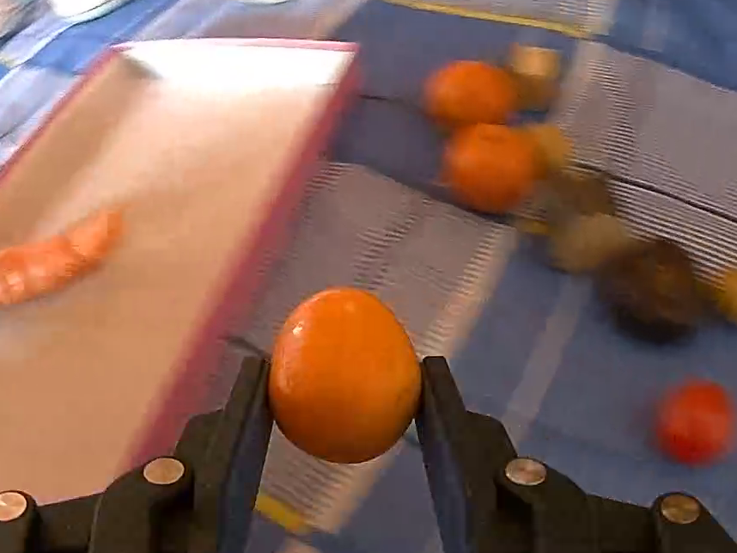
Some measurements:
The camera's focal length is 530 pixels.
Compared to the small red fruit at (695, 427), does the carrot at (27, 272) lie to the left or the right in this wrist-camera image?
left
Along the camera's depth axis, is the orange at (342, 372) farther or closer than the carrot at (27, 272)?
closer
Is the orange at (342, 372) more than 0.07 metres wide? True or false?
false
